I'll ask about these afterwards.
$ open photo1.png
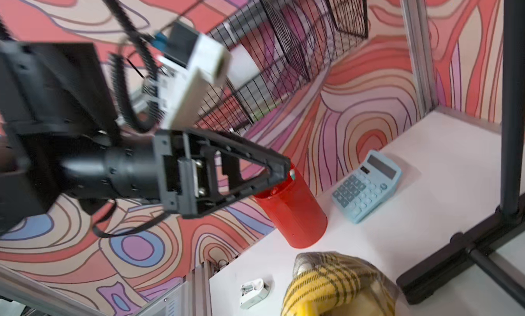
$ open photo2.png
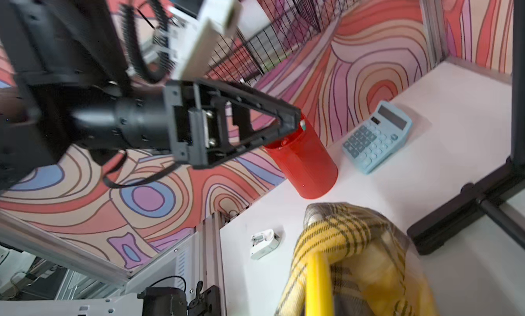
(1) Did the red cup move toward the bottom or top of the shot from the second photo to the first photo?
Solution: Bottom
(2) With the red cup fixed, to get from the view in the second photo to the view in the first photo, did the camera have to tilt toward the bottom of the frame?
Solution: No
